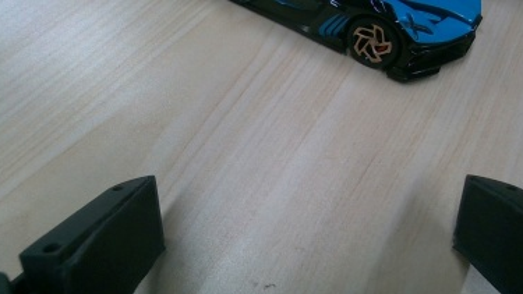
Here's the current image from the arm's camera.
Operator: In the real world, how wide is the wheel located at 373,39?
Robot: about 2 centimetres
